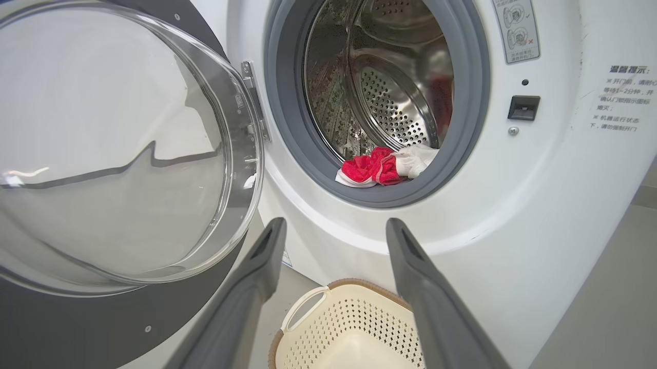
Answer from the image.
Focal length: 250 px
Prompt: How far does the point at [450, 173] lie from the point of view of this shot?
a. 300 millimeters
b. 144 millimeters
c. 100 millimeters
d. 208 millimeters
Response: a

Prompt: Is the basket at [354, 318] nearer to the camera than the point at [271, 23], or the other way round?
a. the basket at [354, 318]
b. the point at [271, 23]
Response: b

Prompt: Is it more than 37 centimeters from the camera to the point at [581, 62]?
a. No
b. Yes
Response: a

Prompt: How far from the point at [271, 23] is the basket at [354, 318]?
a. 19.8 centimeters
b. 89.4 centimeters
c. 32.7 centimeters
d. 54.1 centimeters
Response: d

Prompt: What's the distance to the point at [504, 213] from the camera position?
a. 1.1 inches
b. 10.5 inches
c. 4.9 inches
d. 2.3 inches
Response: b

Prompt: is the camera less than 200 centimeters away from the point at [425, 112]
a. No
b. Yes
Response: b

